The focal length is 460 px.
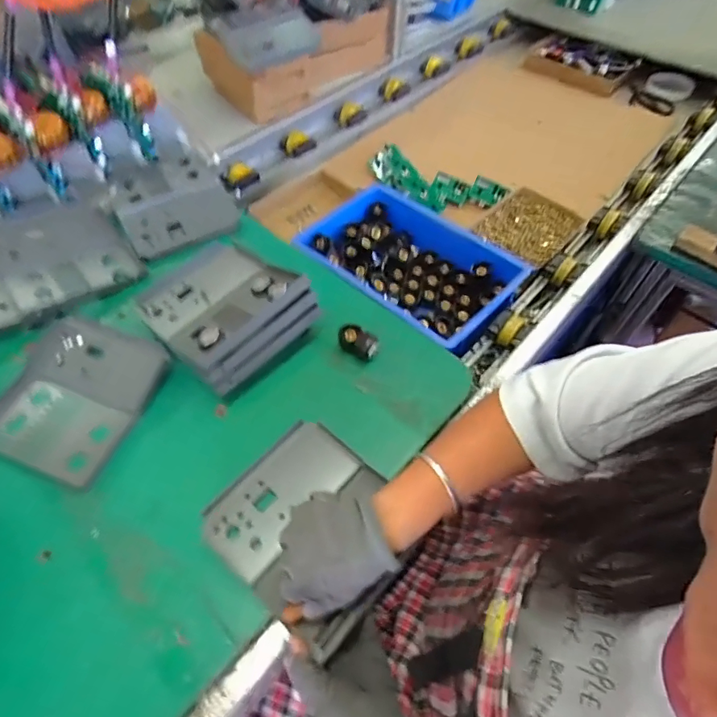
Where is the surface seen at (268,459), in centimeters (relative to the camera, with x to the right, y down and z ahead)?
(-9.3, 10.5, 47.7)

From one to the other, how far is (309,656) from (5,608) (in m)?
0.288

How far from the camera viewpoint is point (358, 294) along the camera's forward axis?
0.619 metres

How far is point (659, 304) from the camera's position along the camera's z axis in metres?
0.764

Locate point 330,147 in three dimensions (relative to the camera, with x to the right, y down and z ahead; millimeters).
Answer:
(-61, -465, 1015)

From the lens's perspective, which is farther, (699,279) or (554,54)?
(554,54)

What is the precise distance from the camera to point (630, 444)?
0.277 m

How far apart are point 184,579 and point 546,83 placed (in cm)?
125.8

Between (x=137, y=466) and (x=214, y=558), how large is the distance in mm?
137

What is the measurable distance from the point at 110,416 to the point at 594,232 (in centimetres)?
76.4

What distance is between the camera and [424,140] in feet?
4.343

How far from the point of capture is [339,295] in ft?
1.956

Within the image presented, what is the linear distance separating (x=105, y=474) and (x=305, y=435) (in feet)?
0.700

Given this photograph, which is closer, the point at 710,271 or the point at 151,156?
the point at 710,271

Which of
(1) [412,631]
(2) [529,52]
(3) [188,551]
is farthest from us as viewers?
(2) [529,52]

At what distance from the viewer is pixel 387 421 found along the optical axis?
1.719 ft

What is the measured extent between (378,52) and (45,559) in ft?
3.588

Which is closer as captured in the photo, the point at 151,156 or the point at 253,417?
the point at 253,417

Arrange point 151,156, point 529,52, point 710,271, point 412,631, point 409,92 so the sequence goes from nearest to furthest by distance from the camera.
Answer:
point 412,631
point 710,271
point 151,156
point 409,92
point 529,52

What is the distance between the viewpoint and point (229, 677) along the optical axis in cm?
38.4

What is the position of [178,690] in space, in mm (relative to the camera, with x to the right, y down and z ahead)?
(-147, 271, 378)

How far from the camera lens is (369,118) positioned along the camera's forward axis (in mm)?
973

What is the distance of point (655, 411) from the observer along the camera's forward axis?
0.269m
